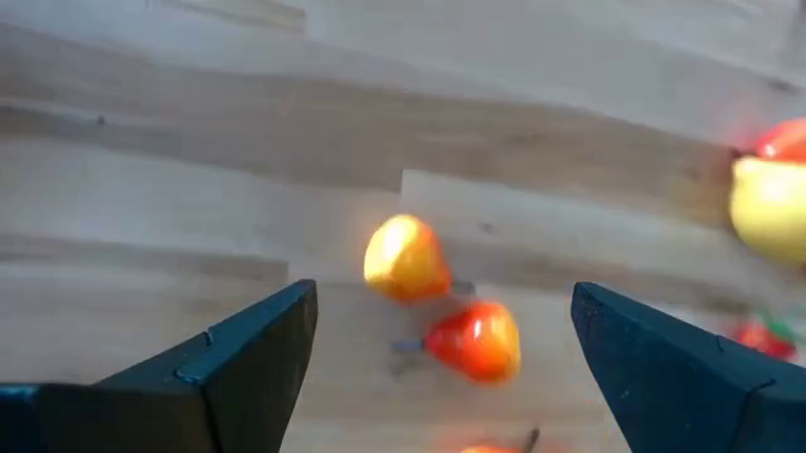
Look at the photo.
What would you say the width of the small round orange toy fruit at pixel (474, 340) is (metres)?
That'd be about 0.031 metres.
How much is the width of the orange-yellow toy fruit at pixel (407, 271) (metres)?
0.028 metres wide.
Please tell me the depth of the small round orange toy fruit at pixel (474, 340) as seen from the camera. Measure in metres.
0.149 metres, roughly.
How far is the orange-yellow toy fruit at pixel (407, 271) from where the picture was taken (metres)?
0.139 metres, roughly.
